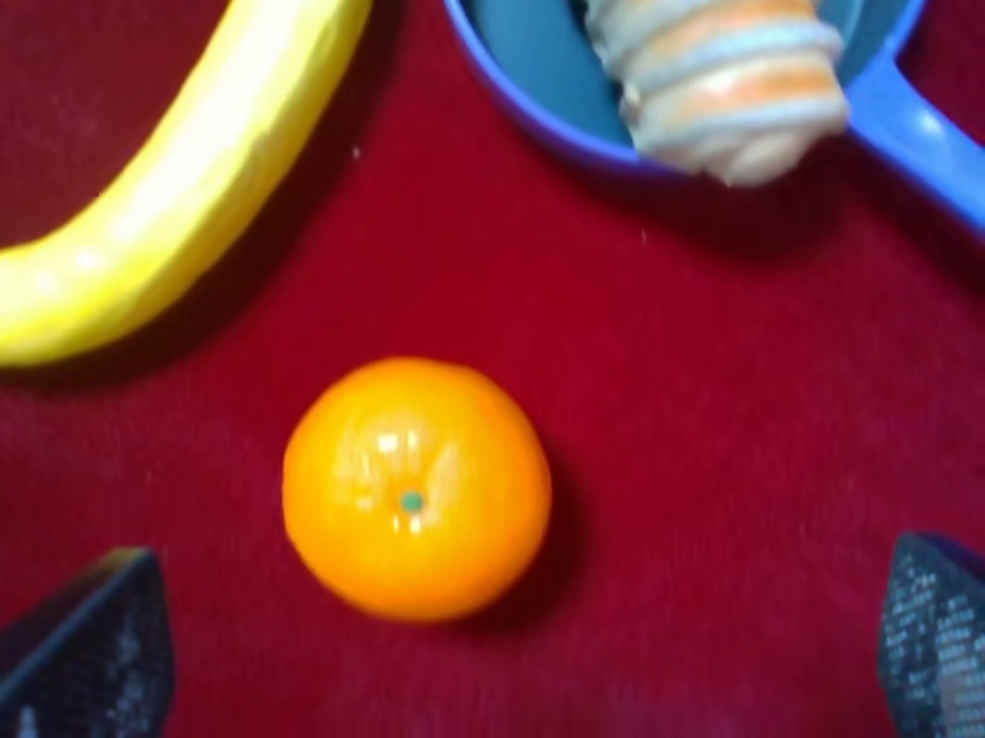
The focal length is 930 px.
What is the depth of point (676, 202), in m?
0.31
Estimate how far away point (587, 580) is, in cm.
31.3
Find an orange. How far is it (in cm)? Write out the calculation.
Pixel: (419, 475)
Endpoints: (283, 489), (550, 489)
Span in the image = 550 - 283 = 267 px
Real span ≈ 7.2 cm
Distance from the camera = focal length × real span / span in the image = 930 × 7.2 / 267 = 25.1 cm
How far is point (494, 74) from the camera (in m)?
0.27
